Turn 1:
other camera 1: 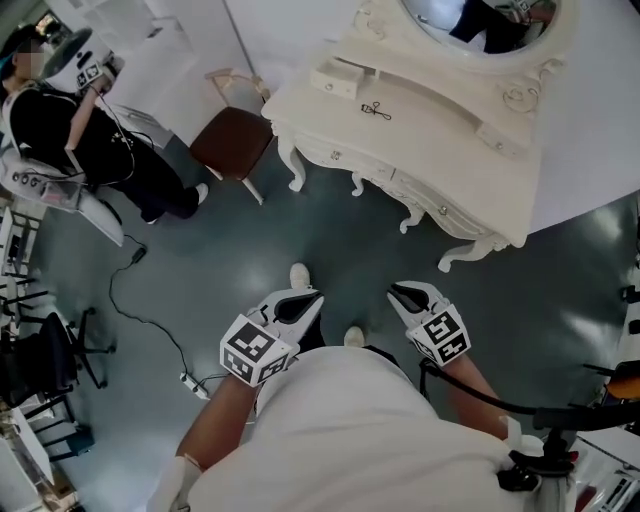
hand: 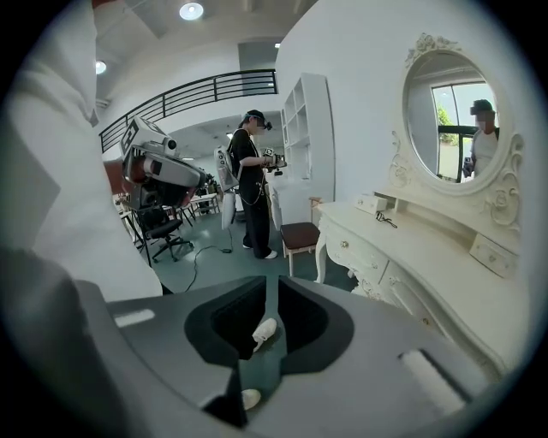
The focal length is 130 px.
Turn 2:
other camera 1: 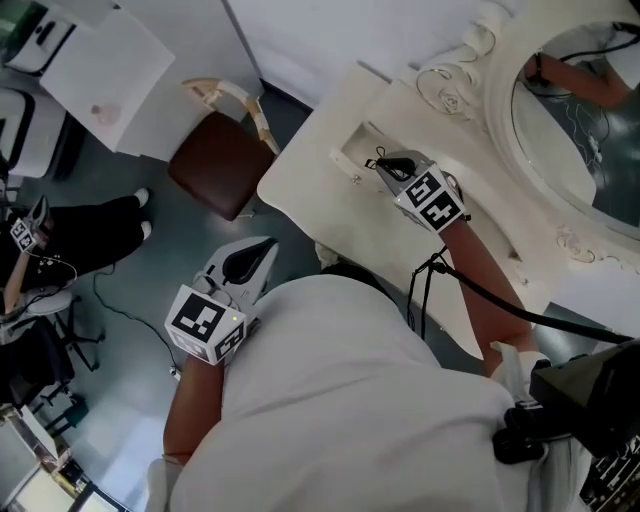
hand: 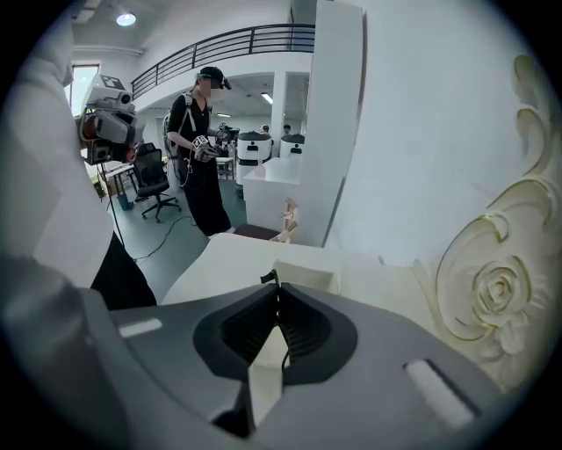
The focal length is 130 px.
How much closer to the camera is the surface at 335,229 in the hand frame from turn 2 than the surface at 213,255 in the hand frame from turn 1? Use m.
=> 0.85
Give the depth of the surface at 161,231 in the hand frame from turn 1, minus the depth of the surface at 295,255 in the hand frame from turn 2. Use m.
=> 1.12
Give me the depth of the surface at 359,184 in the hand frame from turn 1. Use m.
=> 0.93
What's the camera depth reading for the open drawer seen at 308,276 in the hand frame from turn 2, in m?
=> 0.21
